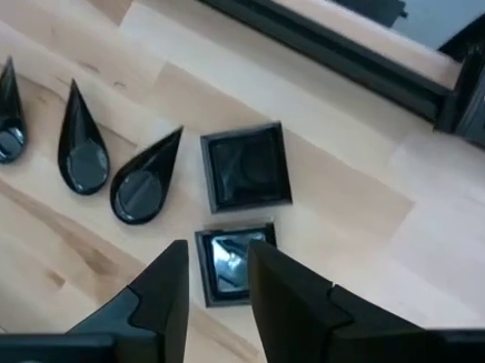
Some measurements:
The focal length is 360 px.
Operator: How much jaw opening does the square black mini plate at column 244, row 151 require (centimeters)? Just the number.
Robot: 6.2
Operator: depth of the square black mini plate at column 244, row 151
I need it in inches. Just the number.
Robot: 10.9
